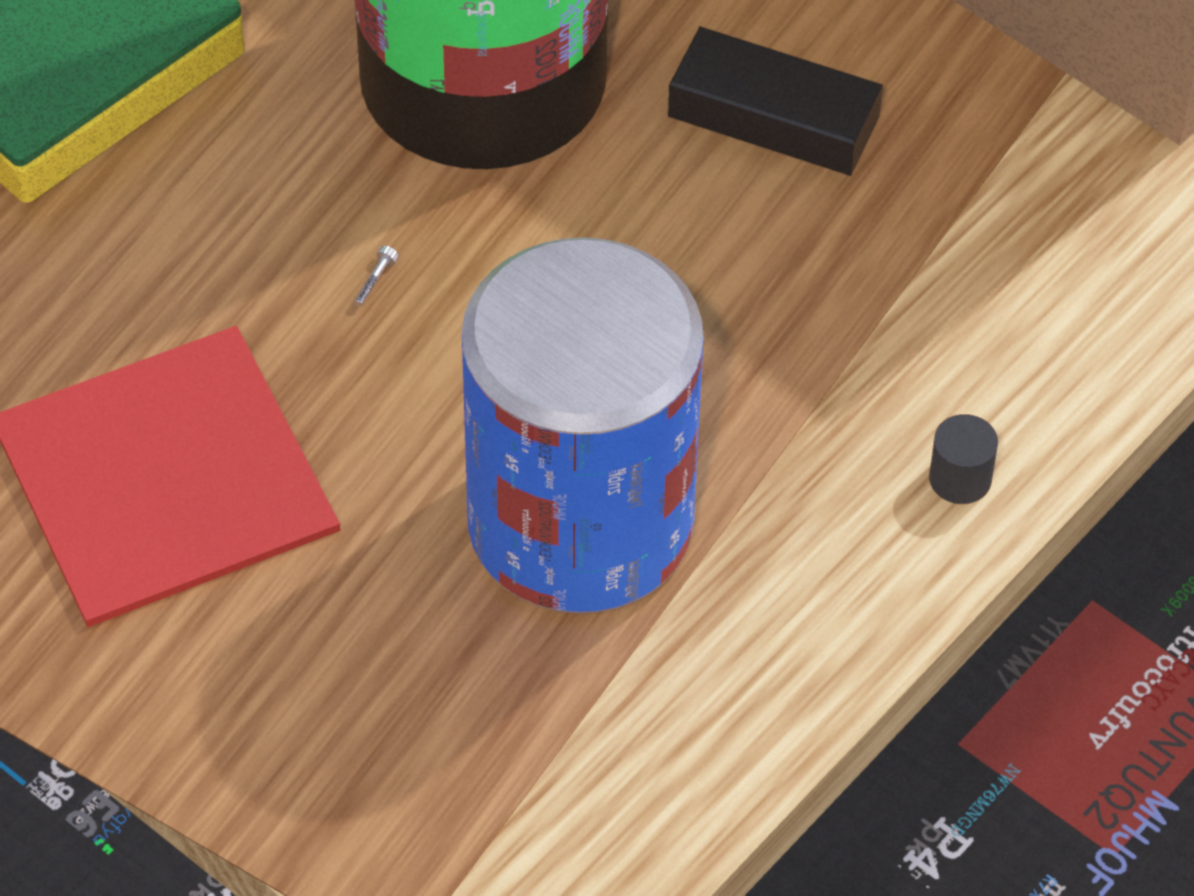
**Give me the depth of the cap at (x=963, y=459). I need it in m.**
1.30

**What's the range from the camera to the block at (x=774, y=101)? I need it in m.**
1.38

**Can you measure the block at (x=774, y=101) to the cap at (x=963, y=459)? I need it in m.**
0.16

**Give me the range from the camera to the tile at (x=164, y=475). I need it in m.**
1.31

**How far away does the bolt at (x=385, y=260) sit from the point where this was shot? I need it in m.**
1.36

